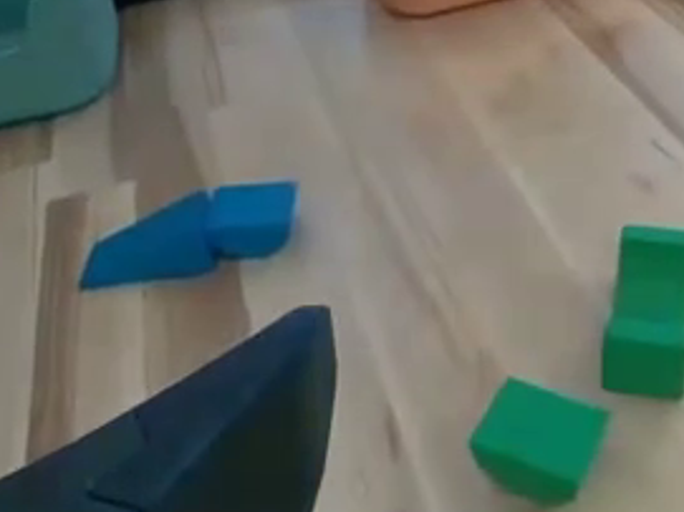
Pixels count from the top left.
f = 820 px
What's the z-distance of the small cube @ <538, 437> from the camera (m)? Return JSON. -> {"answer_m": 0.262}
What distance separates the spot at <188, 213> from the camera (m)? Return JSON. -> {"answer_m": 0.380}
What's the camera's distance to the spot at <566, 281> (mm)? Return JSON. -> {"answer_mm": 336}
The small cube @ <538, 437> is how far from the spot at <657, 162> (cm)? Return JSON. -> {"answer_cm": 18.2}
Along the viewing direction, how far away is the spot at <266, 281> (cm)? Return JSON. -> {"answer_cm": 37.1}
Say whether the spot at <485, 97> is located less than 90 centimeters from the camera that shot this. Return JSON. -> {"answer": true}
